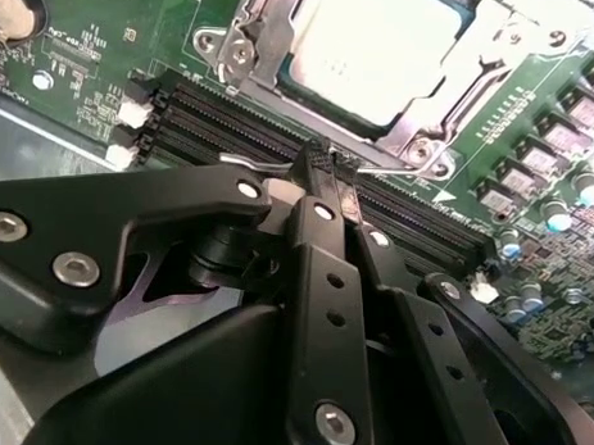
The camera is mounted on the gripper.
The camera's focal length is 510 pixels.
**Question:** Which would the camera see as farther away: the surface at (53, 126) or the coin battery at (9, 10)?
(A) the surface at (53, 126) (B) the coin battery at (9, 10)
**Answer:** A

**Question:** Which would the camera see as farther away: the surface at (457, 150) or the cpu cover at (262, 14)?
(A) the cpu cover at (262, 14) (B) the surface at (457, 150)
**Answer:** B

**Question:** Which would the camera see as farther away: the surface at (493, 118) or the surface at (12, 385)?
(A) the surface at (12, 385) (B) the surface at (493, 118)
**Answer:** B

**Question:** Which would the camera see as farther away: the surface at (16, 308) or the surface at (463, 173)?
(A) the surface at (16, 308) (B) the surface at (463, 173)
**Answer:** B

**Question:** Guess how far the surface at (329, 19) is from the lens.
(A) 223 mm (B) 329 mm (C) 151 mm
**Answer:** C

